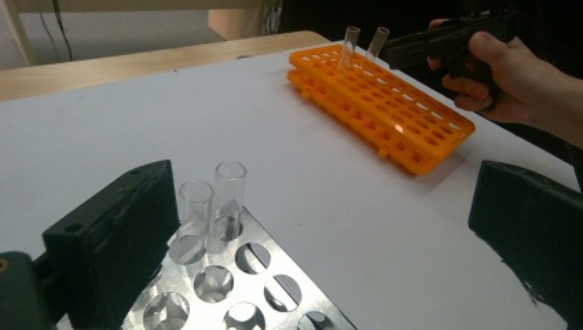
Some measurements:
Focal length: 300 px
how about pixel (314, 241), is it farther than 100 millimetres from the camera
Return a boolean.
True

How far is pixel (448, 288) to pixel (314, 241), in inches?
Straight line: 5 inches.

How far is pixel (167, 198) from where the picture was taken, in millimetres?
82 millimetres, roughly.

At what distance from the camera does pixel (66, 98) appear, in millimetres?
325 millimetres.

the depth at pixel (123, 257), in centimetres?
Approximately 6 centimetres.

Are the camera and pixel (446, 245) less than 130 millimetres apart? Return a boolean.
False

